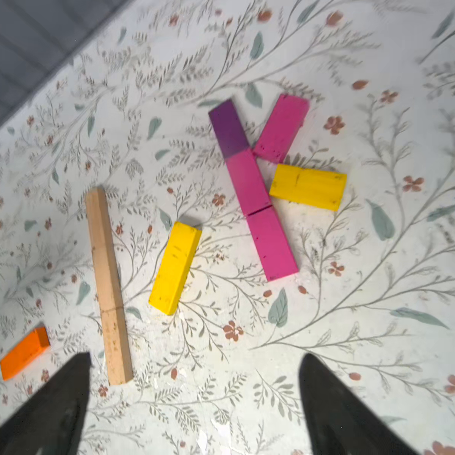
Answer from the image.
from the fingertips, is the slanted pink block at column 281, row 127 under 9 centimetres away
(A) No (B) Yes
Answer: (A)
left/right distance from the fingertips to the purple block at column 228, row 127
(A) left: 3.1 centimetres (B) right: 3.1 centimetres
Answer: (B)
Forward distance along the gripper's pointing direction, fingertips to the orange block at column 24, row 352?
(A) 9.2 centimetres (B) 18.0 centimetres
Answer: (B)
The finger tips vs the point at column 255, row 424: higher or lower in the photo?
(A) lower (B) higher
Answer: (B)
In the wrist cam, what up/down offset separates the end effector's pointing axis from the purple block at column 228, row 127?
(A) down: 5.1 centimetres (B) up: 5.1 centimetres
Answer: (B)
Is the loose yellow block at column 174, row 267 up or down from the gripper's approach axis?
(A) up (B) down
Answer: (B)
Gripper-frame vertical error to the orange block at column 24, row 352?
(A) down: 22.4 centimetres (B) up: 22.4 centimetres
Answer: (A)
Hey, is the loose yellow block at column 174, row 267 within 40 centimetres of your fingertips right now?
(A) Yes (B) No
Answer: (A)
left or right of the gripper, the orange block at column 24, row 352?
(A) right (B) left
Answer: (B)
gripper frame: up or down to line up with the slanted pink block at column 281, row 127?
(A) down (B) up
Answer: (B)
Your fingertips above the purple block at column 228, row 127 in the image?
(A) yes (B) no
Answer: (B)
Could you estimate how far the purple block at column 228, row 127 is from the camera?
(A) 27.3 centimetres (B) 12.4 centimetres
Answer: (A)
